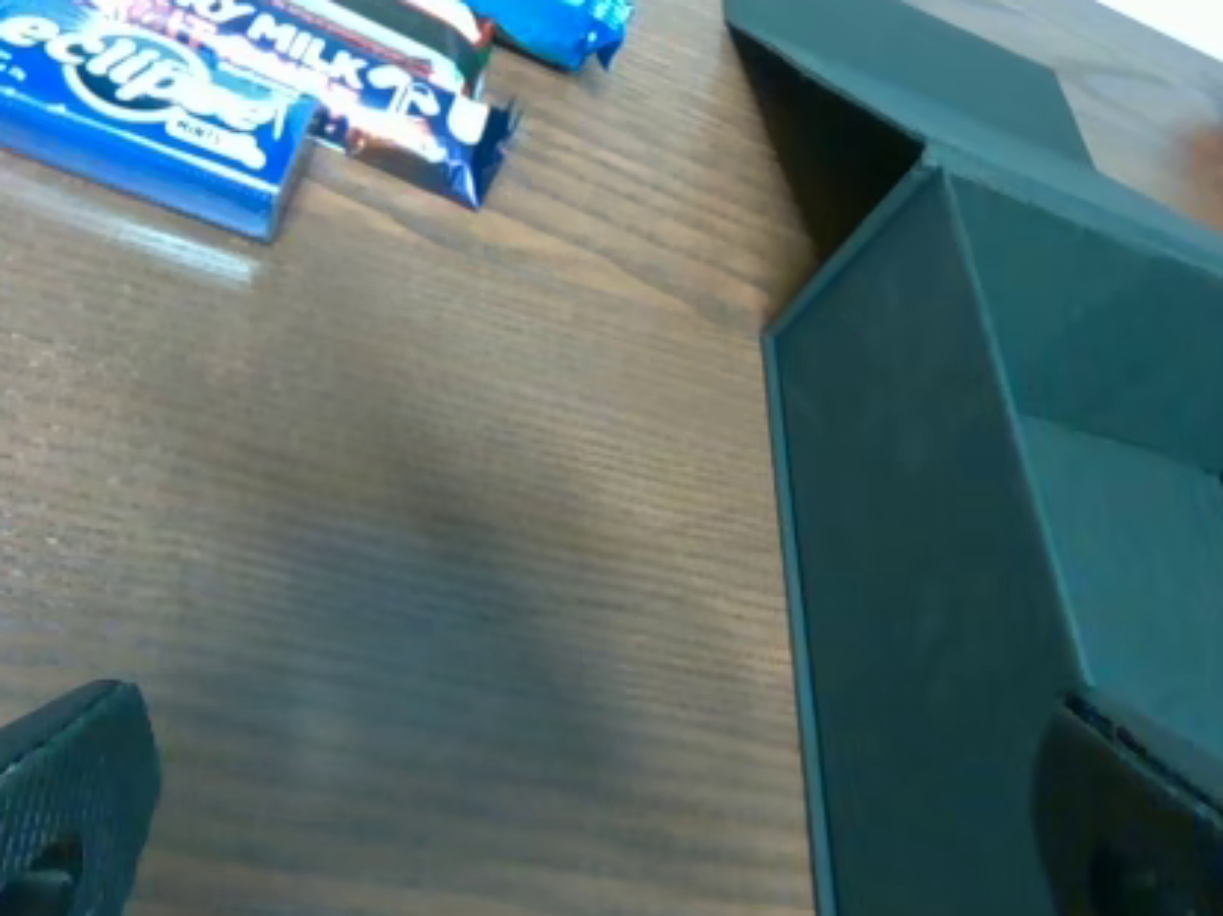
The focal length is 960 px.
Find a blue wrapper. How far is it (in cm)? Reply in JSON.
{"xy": [69, 87], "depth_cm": 22.0}
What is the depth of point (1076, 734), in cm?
8.7
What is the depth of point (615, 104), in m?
0.335
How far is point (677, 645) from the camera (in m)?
0.232
